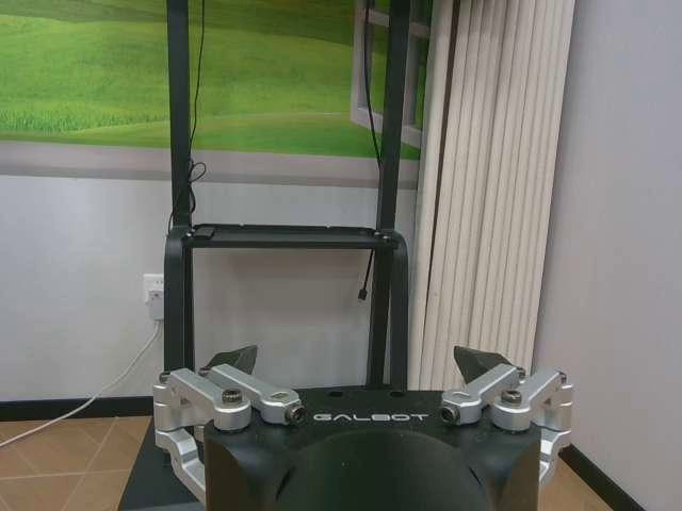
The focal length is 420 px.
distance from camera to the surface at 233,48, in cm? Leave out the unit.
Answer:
107.7
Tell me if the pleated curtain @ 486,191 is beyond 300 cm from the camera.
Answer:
no
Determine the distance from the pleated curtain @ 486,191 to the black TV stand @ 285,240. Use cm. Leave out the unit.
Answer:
57.3
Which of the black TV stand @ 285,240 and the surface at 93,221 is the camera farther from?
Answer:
surface at 93,221
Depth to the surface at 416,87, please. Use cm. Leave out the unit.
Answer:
117.1
